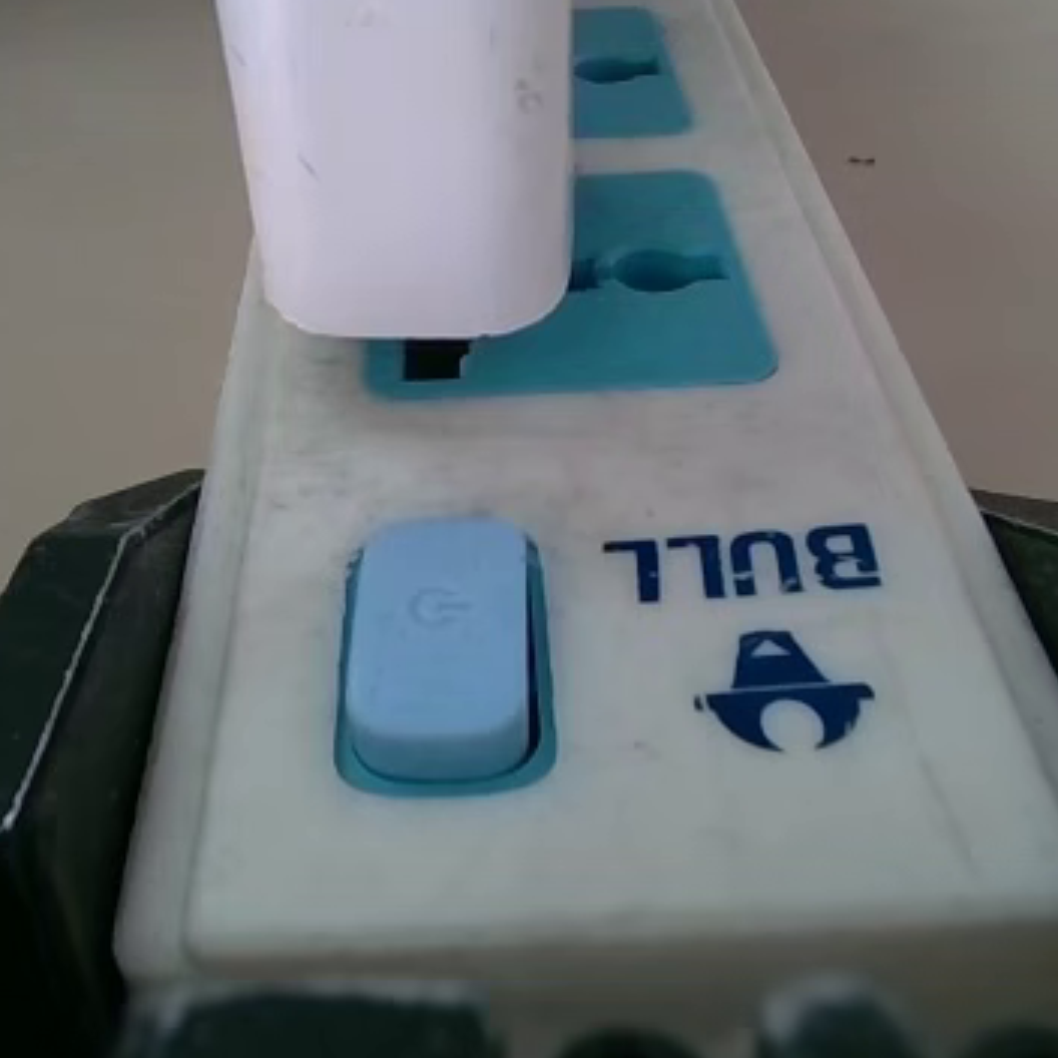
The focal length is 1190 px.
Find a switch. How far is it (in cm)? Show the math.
Pixel: (431, 644)
Endpoints: (441, 518), (441, 788)
Size in pixels = 788 − 518 = 270 px
Physical size ≈ 1.7 cm
Depth = focal length × physical size ÷ size in pixels = 1190 × 1.7 ÷ 270 = 7.5 cm
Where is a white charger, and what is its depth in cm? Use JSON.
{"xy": [389, 16], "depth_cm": 6.9}
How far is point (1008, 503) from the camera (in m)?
0.086
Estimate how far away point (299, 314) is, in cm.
8.2
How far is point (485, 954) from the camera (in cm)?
6.1
